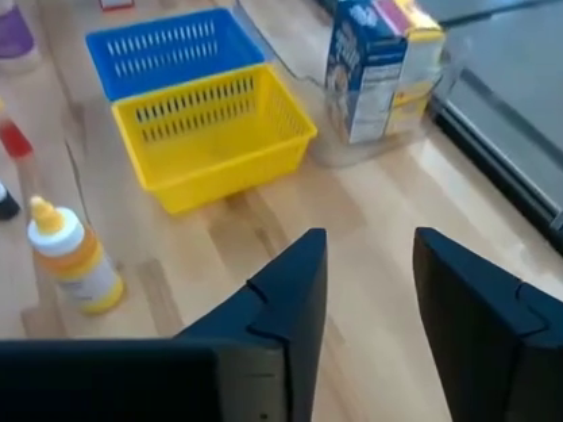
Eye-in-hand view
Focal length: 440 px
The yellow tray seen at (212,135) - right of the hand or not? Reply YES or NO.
NO.

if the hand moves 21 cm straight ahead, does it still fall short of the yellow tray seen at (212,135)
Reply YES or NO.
YES.

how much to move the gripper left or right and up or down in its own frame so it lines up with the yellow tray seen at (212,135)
Left by 13.7 cm, then down by 6.1 cm.

